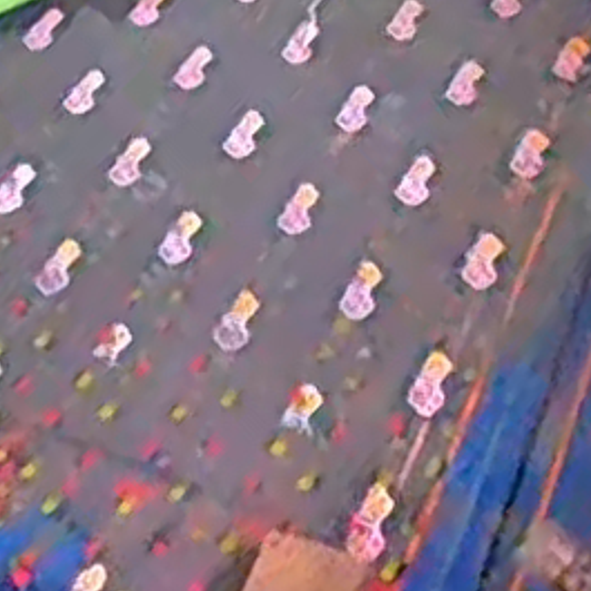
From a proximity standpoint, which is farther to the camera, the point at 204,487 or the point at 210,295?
the point at 210,295

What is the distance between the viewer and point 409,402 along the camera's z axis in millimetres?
612

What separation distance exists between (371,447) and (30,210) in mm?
232

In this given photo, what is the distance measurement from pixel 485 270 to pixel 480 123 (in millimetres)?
101

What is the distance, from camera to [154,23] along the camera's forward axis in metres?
0.776

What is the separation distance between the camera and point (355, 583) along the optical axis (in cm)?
55.0

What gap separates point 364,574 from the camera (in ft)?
1.820

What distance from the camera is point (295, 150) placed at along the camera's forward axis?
711mm

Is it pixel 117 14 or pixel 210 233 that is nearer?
pixel 210 233

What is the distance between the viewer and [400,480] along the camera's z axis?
586mm

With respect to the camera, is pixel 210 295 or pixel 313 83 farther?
pixel 313 83

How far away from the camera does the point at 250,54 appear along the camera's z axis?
758 millimetres

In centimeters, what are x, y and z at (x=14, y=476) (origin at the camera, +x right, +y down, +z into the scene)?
(-12.6, 8.1, 60.6)

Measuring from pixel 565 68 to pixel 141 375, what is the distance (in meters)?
0.292

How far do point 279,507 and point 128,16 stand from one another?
0.339m

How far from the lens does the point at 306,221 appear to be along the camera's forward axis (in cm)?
68.2

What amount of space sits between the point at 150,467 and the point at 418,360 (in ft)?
0.441

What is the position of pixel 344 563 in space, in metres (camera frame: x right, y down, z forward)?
(0.021, 0.112, 0.553)

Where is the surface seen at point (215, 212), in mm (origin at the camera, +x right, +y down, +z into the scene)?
(-42, -44, 691)

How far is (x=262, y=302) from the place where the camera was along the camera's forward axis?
0.650 meters

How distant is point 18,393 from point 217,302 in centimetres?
10.4

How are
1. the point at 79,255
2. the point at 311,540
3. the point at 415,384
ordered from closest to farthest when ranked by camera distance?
1. the point at 311,540
2. the point at 415,384
3. the point at 79,255

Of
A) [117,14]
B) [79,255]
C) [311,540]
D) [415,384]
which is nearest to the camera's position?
[311,540]
